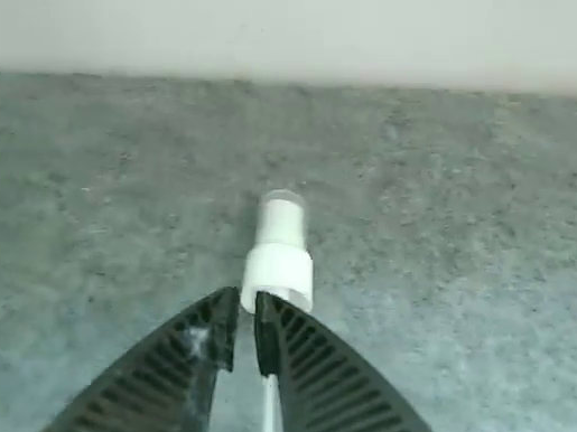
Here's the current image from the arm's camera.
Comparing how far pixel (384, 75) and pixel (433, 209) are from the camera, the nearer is pixel (433, 209).
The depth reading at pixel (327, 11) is 22.3 centimeters.
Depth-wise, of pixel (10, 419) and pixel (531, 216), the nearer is pixel (10, 419).
